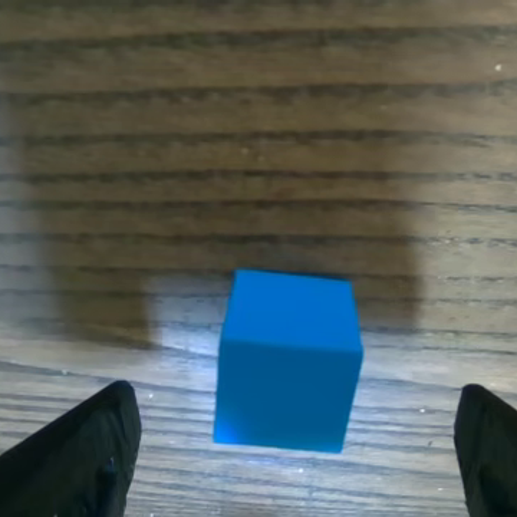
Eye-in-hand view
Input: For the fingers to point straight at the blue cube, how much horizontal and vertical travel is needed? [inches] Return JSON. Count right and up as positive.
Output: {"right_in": -0.1, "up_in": 0.7}
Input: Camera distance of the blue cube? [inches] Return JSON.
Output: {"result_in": 3.4}
